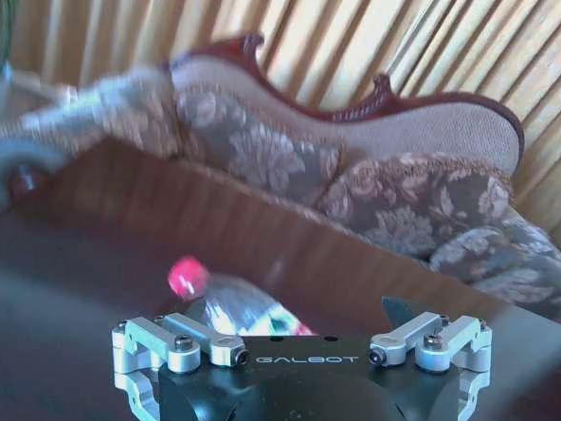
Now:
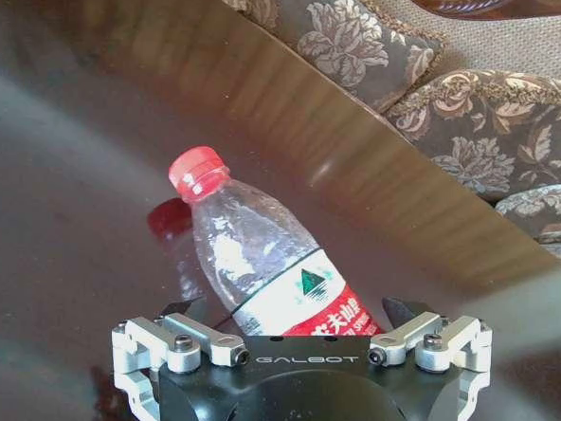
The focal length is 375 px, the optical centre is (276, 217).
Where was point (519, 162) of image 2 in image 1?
[434, 221]
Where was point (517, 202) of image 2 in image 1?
[445, 253]
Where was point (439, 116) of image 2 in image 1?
[358, 199]
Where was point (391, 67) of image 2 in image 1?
[309, 170]
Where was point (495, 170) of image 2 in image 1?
[418, 231]
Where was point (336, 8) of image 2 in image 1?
[252, 135]
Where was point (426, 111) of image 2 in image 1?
[347, 198]
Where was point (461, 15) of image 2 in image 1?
[351, 121]
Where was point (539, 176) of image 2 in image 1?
[454, 228]
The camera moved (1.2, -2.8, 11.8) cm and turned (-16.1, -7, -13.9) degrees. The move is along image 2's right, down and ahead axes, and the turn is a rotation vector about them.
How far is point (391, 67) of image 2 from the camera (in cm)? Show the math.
Match in image 1: (309, 170)
Lens distortion: small
Corrected for the turn = (309, 170) rotated by (16.1, 7, 13.9) degrees = (385, 71)
Parallax in x = 385 - 391 = -6 px, too small to triangulate
Estimated depth ≈ 125.3 cm
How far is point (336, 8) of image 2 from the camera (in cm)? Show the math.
Match in image 1: (252, 135)
Lens distortion: small
Corrected for the turn = (252, 135) rotated by (16.1, 7, 13.9) degrees = (334, 16)
Parallax in y = 16 - 8 = 8 px, too small to triangulate
Estimated depth ≈ 117.6 cm
